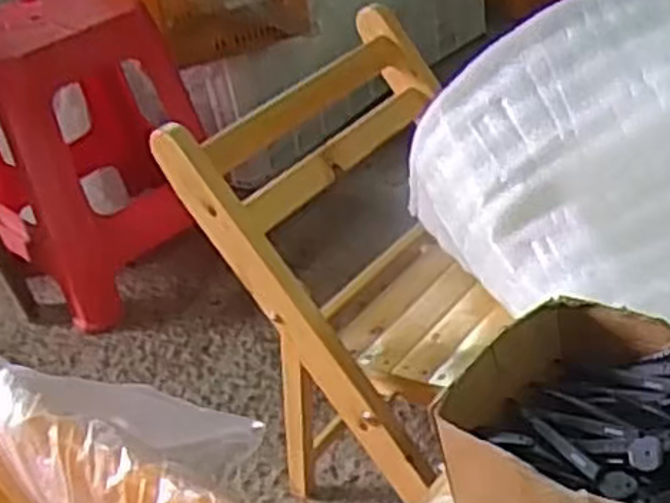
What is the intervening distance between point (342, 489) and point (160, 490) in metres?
0.763

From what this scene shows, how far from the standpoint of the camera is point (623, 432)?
44.6 cm

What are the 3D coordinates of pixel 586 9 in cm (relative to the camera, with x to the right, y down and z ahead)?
(15.8, -15.3, 56.5)

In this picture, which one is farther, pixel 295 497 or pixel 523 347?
pixel 295 497

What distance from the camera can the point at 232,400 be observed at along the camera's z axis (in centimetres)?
141.4

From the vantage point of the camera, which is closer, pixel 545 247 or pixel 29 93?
pixel 545 247

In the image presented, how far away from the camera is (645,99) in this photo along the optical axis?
0.529 metres

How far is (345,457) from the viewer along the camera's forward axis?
1.274m

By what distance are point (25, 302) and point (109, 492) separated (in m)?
1.214

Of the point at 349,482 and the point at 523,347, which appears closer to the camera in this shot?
the point at 523,347

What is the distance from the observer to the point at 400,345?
1026 millimetres

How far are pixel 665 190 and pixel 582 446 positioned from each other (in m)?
0.172

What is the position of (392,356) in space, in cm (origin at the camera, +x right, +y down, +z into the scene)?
(6.4, 11.7, 101.7)

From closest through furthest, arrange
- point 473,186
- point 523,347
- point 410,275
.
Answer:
point 523,347
point 473,186
point 410,275

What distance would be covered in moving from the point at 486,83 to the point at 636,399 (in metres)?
0.238

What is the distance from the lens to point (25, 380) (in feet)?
1.937

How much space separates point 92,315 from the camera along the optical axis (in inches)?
63.37

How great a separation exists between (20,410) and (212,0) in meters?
1.195

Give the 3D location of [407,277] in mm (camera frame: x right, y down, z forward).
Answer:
(87, 31, 1080)

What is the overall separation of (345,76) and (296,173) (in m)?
0.152

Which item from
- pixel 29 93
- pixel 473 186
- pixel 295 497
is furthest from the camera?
pixel 29 93

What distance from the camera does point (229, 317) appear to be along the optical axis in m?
1.565

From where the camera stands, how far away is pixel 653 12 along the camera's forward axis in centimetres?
55.2
